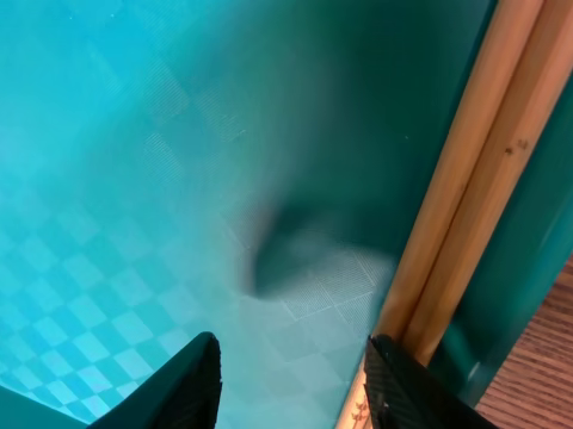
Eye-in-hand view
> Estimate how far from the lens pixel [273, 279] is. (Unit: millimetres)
Around 107 mm.
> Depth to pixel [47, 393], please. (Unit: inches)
Around 6.9 in.
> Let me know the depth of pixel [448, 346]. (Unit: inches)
Around 3.6 in.
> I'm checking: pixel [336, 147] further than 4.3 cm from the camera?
Yes.
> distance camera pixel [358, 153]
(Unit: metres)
Around 0.084 m.
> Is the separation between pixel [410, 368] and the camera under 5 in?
Yes.
